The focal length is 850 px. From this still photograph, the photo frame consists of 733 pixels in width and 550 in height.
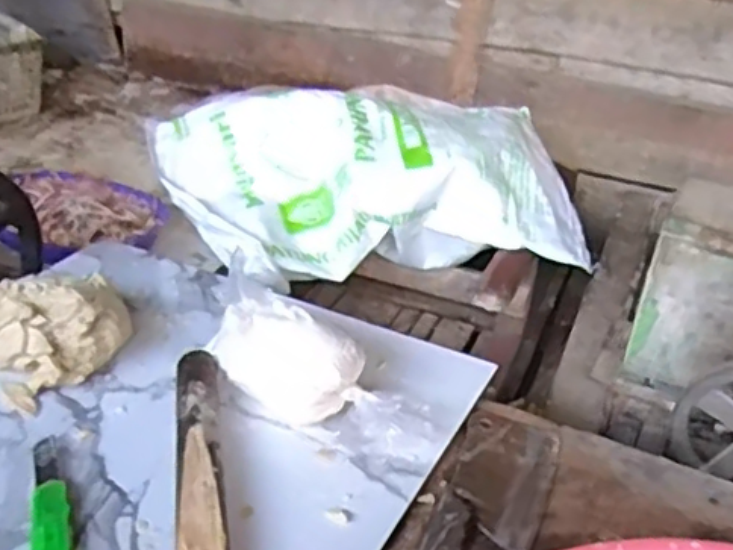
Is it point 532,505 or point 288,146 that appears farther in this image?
point 288,146

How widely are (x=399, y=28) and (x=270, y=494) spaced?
4.342ft

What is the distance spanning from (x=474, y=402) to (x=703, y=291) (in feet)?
1.308

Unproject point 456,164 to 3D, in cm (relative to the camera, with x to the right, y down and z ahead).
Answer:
(14.0, -17.2, 131.9)

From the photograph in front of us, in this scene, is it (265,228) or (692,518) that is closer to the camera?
(692,518)

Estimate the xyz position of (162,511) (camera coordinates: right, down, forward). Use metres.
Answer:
(-0.155, 0.180, 0.660)

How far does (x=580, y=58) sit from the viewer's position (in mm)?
1729

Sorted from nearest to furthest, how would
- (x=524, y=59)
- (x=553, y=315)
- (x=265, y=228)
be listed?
(x=265, y=228), (x=553, y=315), (x=524, y=59)

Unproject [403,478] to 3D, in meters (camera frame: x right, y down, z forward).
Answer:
(0.031, 0.166, 0.698)

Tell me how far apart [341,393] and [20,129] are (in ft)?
4.409

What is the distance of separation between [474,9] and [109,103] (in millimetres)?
810

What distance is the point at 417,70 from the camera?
1.934 m

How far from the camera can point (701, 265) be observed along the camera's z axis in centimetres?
100.8

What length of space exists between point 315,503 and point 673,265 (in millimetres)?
572

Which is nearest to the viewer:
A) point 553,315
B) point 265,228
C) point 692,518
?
point 692,518

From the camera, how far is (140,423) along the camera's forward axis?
73.9 centimetres

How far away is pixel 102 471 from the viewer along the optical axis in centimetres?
68.7

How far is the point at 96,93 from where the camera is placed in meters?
1.879

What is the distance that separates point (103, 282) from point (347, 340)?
0.250 meters

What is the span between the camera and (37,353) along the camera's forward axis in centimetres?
75.9

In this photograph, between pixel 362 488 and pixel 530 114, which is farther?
pixel 530 114

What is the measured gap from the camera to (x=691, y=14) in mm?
1609

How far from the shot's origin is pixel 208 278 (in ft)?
3.108
